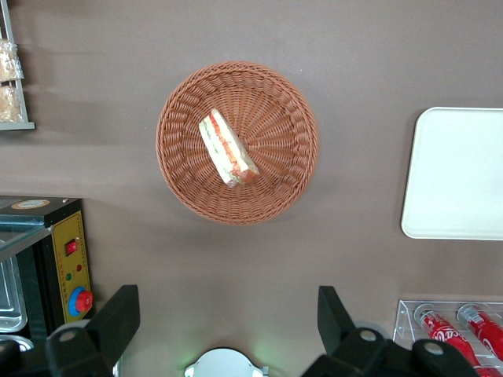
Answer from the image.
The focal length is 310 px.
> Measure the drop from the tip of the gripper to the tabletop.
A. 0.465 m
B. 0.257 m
A. 0.465 m
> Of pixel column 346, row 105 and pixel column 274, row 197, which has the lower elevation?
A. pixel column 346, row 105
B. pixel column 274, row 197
A. pixel column 346, row 105
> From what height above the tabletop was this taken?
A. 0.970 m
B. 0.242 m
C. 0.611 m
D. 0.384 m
C. 0.611 m
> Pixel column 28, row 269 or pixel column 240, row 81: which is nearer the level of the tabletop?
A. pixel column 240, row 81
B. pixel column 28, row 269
A. pixel column 240, row 81
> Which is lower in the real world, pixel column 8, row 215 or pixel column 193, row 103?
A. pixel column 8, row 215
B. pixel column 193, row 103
B. pixel column 193, row 103
